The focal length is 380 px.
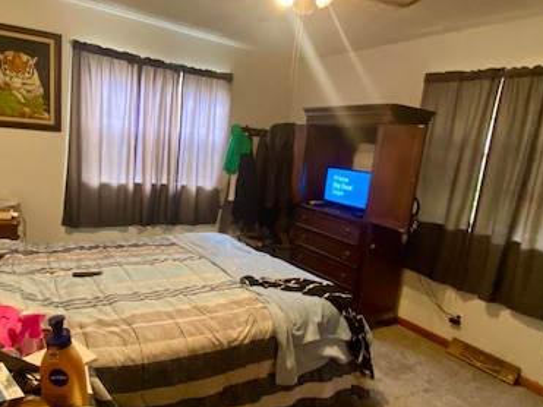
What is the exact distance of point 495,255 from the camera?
2878 millimetres

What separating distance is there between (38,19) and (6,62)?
42 centimetres

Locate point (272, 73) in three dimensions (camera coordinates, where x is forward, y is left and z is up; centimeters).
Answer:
(433, 2, 144)

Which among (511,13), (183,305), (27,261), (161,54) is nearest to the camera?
(183,305)

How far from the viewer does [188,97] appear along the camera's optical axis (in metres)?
3.65

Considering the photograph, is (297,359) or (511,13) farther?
(511,13)

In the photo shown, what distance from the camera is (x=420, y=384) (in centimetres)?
264

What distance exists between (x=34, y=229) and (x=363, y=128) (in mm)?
3038

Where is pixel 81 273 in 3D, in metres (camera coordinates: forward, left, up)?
(1.97, 1.04, -0.38)

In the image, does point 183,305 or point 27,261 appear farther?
point 27,261

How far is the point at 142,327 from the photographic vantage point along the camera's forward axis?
152cm

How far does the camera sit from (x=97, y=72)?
10.2 ft

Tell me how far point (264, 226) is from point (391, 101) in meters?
1.74

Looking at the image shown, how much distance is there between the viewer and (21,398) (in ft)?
2.19

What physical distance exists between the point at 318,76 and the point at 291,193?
4.60ft

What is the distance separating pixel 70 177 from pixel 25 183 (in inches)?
13.9

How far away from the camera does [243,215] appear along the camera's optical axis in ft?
13.4

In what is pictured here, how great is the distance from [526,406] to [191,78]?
11.8 ft

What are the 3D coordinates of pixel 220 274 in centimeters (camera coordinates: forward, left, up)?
(220, 31, -41)

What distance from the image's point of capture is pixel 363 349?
2.07 meters

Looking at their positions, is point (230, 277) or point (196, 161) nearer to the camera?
point (230, 277)

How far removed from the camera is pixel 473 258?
3.01 meters

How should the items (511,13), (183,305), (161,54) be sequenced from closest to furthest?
(183,305) → (511,13) → (161,54)
